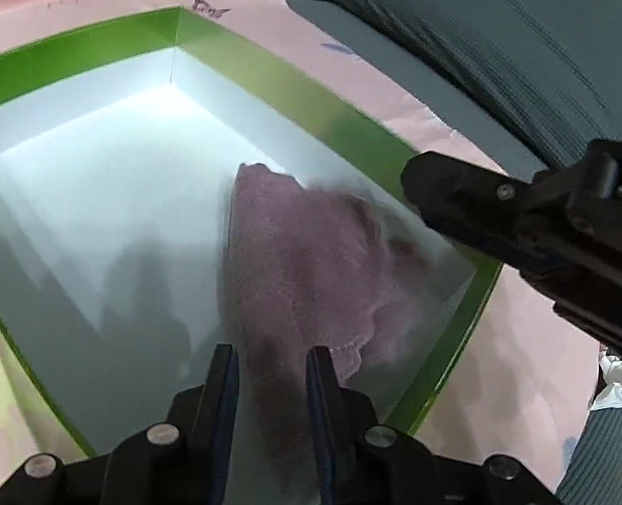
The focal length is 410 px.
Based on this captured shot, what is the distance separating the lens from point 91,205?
0.655ft

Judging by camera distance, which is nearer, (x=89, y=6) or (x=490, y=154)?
(x=89, y=6)

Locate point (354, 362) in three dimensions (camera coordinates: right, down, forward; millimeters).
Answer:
(19, 47, 169)

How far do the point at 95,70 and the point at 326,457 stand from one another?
0.26m

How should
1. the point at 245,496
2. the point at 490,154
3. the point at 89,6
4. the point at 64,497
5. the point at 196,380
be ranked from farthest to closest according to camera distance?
1. the point at 490,154
2. the point at 89,6
3. the point at 196,380
4. the point at 245,496
5. the point at 64,497

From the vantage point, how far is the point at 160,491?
63 millimetres

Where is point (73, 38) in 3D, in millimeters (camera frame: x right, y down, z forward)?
(-138, -129, 186)

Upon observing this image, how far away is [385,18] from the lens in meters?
0.57

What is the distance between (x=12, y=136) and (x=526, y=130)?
1.929ft

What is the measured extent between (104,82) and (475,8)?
52.2 centimetres

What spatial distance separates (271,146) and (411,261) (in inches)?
4.85

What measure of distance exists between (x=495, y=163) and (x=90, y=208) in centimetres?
40.2

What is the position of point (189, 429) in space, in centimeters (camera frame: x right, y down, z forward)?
(-2.5, 3.8, 7.8)

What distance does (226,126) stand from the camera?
0.28 metres

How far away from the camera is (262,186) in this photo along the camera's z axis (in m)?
0.24

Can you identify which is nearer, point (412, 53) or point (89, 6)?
point (89, 6)

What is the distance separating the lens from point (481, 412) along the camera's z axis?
8.22 inches

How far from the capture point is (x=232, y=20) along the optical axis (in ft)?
1.39

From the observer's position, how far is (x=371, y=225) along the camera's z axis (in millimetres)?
211

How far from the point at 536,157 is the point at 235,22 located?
17.47 inches

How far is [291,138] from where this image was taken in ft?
0.82

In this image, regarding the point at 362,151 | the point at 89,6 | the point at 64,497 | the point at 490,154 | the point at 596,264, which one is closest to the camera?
the point at 64,497
